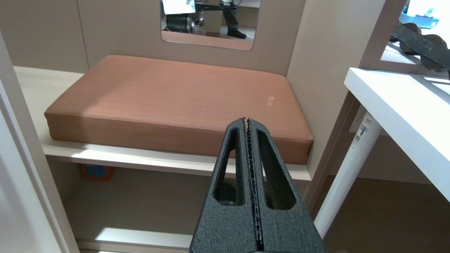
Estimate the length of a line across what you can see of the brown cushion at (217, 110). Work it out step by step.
Real size: about 66.8 cm
Edges: (61, 94), (304, 120)
Size in pixels = sqrt((304 - 61)^2 + (120 - 94)^2) = 244 px
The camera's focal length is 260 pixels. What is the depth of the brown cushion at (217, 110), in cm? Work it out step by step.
Depth = focal length * real size / size in pixels = 260 * 66.8 / 244 = 71.2 cm
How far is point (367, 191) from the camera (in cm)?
125.8
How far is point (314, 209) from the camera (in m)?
0.731
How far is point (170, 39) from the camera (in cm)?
95.4
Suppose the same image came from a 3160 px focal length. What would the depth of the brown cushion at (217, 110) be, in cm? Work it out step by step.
Depth = focal length * real size / size in pixels = 3160 * 66.8 / 244 = 865.1 cm
